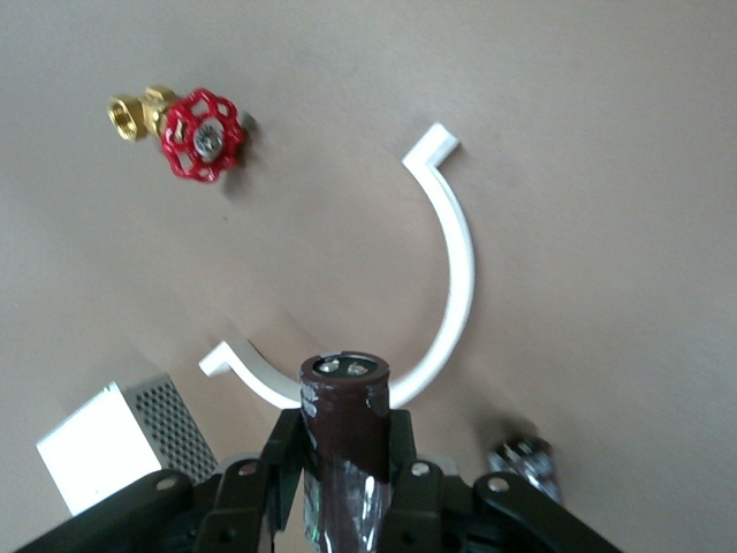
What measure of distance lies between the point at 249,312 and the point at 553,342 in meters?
0.181

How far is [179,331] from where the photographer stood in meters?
0.306

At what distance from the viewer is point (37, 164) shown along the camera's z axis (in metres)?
0.334

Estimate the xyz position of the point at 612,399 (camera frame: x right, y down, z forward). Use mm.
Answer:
(119, 59, 220)

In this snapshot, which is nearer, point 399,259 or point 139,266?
point 399,259

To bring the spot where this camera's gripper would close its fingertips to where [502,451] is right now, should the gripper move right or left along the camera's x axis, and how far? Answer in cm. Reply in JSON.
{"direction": "right", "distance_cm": 7.7}

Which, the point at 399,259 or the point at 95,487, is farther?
the point at 95,487

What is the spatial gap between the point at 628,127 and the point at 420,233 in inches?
4.32

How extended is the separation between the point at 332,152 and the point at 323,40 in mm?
62

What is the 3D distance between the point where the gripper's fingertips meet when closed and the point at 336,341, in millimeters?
106

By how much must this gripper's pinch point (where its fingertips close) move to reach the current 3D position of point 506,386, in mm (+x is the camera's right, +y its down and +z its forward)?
(81, -6, 72)

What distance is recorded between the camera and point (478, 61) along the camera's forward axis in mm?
224

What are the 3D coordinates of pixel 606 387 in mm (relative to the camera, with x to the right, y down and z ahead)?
(116, 53, 220)

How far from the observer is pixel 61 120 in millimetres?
322

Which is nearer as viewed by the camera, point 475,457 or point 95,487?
point 475,457

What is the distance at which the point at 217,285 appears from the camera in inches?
11.47

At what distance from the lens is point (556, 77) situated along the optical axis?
0.699 ft

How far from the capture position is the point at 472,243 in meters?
0.234

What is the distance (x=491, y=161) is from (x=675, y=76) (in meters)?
0.086

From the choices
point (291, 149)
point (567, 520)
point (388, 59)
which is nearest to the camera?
point (567, 520)

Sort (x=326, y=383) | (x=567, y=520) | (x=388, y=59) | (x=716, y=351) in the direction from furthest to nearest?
(x=388, y=59)
(x=716, y=351)
(x=326, y=383)
(x=567, y=520)

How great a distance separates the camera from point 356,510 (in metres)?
0.143

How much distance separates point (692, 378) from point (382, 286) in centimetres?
15.7

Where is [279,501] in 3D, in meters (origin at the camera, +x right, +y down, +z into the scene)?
(-0.026, 0.062, 0.124)

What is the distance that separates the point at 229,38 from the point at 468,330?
22.4 cm

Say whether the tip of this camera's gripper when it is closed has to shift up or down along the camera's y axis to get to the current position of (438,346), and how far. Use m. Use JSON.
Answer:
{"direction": "up", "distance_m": 0.030}

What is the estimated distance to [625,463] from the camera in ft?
0.725
